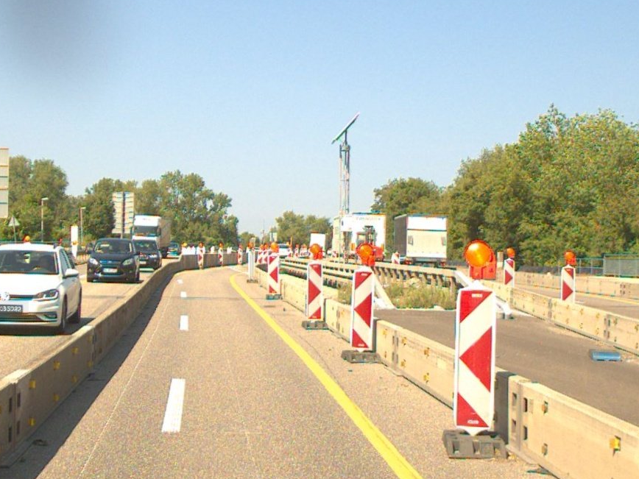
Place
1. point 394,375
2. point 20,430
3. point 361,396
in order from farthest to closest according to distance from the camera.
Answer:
point 394,375 → point 361,396 → point 20,430

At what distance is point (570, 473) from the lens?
26.4 feet

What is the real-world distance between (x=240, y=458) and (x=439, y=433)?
201cm

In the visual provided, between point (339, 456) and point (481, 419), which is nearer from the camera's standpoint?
point (339, 456)

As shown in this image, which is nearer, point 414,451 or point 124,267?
point 414,451

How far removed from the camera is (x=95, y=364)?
1356cm

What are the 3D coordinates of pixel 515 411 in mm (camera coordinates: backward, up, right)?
(-9403, -1286, 1534)

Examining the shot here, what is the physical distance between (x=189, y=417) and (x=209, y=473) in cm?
261

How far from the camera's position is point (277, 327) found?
22.0 meters

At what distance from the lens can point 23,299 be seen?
65.4 ft

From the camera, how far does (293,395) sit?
12.1 meters

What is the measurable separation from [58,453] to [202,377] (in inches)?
197

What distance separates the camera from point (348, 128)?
50059 millimetres

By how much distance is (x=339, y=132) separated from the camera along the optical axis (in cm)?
4930

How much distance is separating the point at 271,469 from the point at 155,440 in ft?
4.67

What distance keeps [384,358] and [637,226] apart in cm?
5868

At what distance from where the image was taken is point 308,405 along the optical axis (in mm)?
11325

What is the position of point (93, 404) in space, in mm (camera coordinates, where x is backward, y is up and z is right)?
(-11146, -1486, -2136)

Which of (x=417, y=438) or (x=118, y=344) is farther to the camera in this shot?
(x=118, y=344)

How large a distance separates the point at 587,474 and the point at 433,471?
1016 millimetres

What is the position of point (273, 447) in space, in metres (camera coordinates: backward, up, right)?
(-8.94, -1.50, -0.35)

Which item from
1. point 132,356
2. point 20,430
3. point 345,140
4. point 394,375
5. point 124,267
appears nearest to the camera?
point 20,430

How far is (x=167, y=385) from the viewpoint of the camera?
505 inches
